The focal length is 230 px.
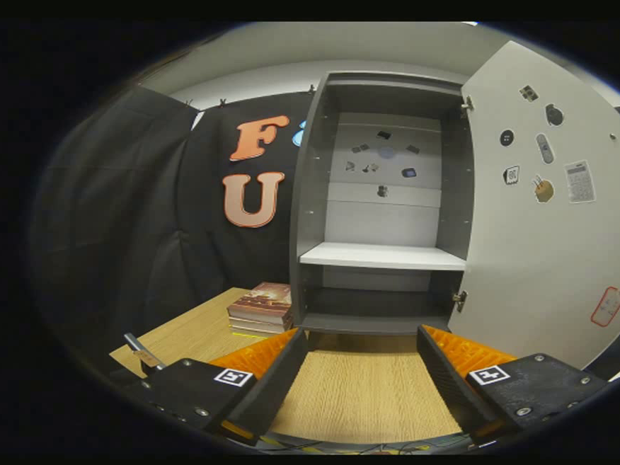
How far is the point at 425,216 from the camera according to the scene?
649 millimetres

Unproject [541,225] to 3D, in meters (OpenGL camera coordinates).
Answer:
(0.273, 0.016, -0.165)

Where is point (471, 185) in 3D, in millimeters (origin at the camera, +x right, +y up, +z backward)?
(351, 127, -402)

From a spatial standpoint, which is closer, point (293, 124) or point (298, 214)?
point (298, 214)

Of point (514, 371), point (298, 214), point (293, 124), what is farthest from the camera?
point (293, 124)

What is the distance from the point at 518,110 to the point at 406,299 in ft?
2.131

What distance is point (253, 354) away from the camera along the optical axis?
105 millimetres

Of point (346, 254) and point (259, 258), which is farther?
point (259, 258)

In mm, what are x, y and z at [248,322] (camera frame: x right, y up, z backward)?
(-193, -291, -605)

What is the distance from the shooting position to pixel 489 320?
0.257 metres

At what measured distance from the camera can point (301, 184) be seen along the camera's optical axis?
0.451 m

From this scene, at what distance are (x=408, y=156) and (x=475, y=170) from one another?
1.077 ft

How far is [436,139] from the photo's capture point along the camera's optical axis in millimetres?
623

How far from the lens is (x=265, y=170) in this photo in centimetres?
95.3

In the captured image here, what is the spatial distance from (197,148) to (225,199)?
37.8 centimetres

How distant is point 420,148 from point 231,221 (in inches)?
33.30

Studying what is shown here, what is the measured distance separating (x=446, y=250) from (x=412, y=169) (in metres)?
0.317

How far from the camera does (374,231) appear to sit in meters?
0.689

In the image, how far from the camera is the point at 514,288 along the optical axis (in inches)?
8.27

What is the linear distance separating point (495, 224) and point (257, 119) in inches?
41.89

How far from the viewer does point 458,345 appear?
8.8cm

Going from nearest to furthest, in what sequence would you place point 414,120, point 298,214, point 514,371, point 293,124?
point 514,371, point 298,214, point 414,120, point 293,124

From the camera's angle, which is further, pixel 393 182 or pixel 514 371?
pixel 393 182
